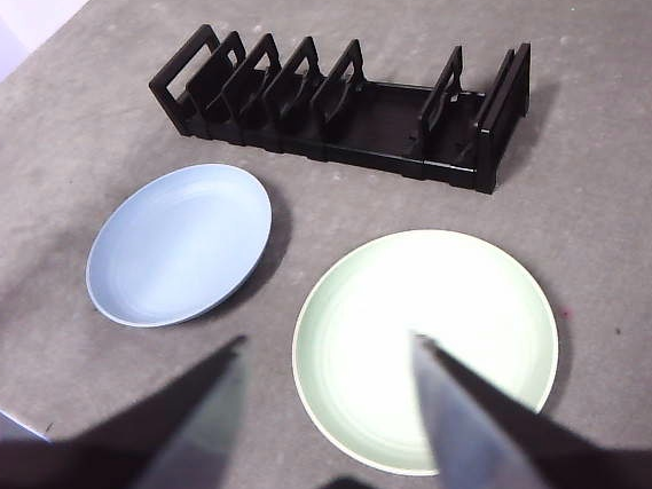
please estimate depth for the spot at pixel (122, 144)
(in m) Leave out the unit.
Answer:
0.692
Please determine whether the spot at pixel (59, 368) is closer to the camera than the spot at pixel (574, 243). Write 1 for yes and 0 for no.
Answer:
0
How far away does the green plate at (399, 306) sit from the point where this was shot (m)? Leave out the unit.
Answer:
0.442
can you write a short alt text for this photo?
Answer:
two pale plates and a black rack sit on a grey surface, with gripper fingers in the foreground.
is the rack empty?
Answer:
yes, there's nothing sitting in the rack.
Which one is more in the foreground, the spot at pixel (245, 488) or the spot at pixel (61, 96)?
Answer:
spot at pixel (245, 488)
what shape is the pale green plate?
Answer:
it's round.
